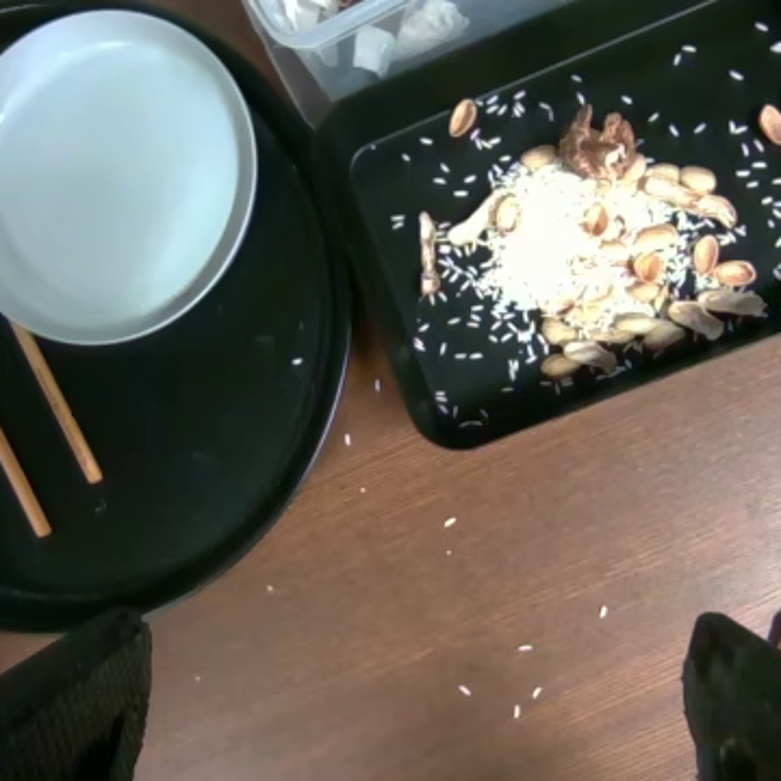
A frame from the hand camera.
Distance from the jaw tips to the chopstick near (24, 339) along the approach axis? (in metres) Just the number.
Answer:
0.311
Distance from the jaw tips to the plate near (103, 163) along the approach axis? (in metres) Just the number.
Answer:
0.353
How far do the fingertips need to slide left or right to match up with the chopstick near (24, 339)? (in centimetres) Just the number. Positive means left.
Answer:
+22.9
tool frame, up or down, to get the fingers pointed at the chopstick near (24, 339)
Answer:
down
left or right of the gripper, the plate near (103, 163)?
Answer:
left
